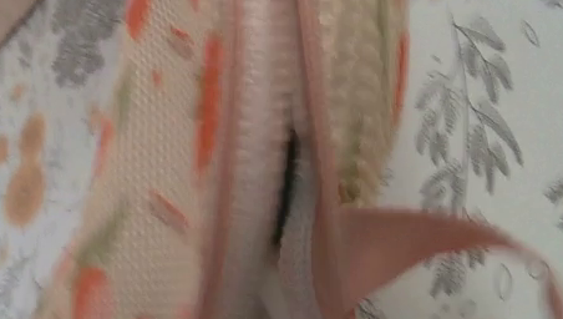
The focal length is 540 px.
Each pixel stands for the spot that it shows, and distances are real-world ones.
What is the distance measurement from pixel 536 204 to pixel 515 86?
0.04 m

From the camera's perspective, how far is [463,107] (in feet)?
0.69

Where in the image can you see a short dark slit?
[283,196]

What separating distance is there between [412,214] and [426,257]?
0.055 feet

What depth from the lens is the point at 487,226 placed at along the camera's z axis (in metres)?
0.20

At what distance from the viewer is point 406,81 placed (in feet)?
0.74

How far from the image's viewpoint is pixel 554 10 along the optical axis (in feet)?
0.67

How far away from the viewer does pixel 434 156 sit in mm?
213

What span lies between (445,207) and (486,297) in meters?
0.03

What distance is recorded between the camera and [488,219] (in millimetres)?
197

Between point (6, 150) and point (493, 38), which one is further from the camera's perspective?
point (6, 150)

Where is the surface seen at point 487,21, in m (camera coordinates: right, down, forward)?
(0.078, -0.053, 0.216)

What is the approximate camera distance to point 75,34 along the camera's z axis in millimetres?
366

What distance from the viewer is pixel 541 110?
0.649 ft

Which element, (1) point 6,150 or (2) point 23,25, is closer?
(1) point 6,150

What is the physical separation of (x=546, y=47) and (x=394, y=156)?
0.07 m

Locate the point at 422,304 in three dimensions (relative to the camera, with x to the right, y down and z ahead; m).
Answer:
(0.050, 0.052, 0.200)

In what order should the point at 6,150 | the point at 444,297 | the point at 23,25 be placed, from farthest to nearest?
1. the point at 23,25
2. the point at 6,150
3. the point at 444,297
